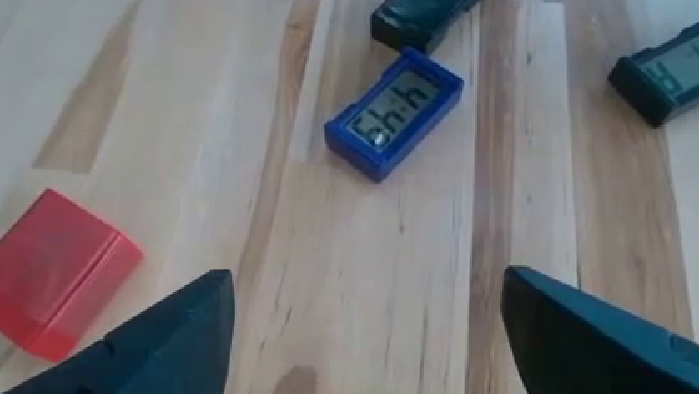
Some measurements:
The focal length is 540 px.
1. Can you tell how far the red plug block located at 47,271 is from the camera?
The camera is 0.206 m from the red plug block located at 47,271.
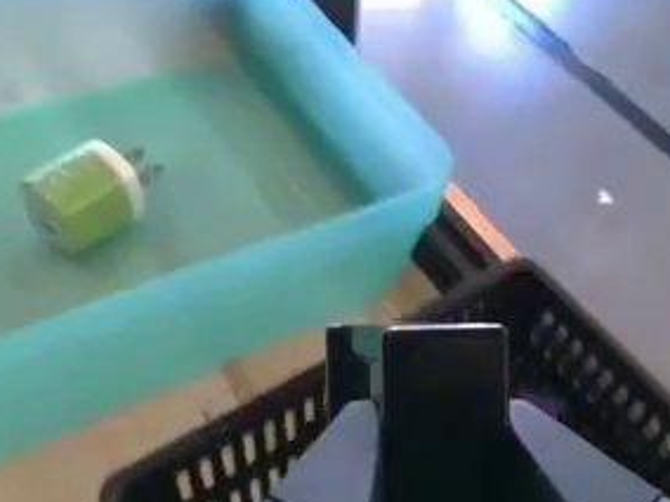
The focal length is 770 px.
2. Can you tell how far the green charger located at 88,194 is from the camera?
The camera is 0.292 m from the green charger located at 88,194.
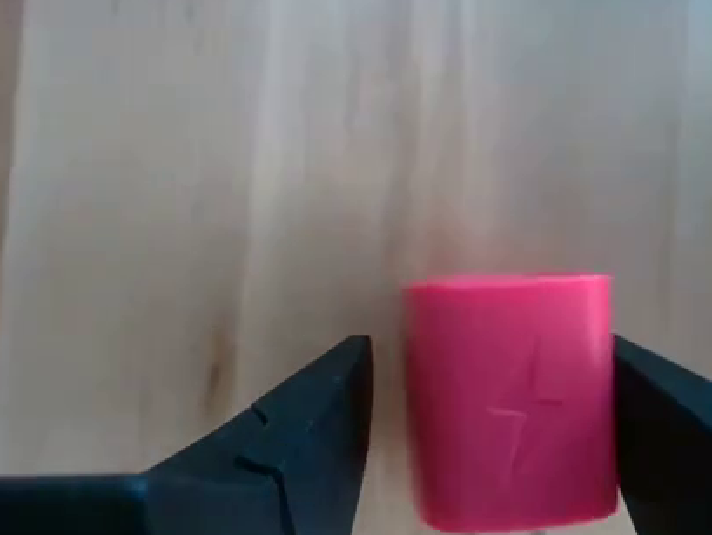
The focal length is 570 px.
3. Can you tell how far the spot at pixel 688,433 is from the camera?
The camera is 0.067 m from the spot at pixel 688,433.
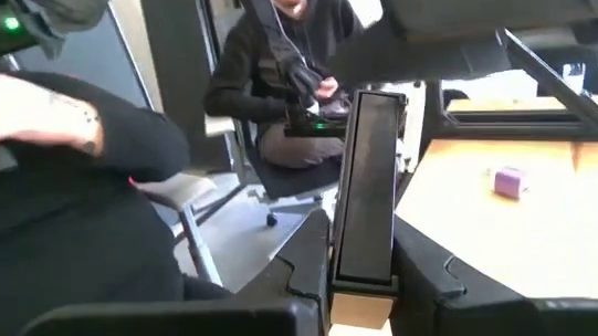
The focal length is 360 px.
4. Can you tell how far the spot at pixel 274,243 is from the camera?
The camera is 1.788 m from the spot at pixel 274,243.
